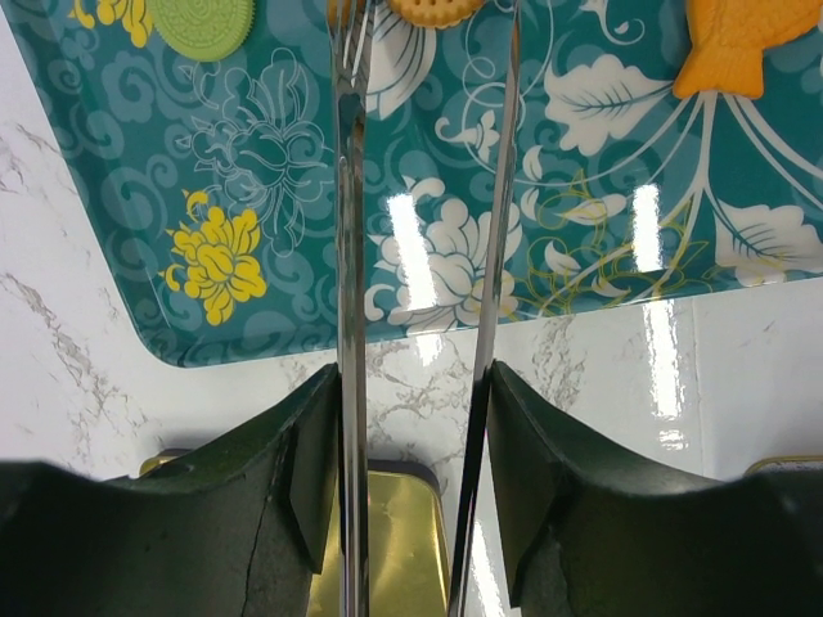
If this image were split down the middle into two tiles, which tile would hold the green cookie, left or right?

left

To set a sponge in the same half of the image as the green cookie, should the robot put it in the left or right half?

left

